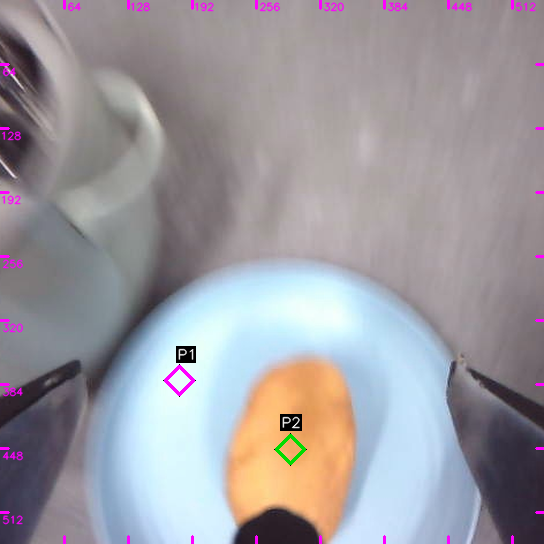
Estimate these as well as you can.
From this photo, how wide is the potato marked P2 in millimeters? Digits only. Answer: 57
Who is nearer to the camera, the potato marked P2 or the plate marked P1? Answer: potato
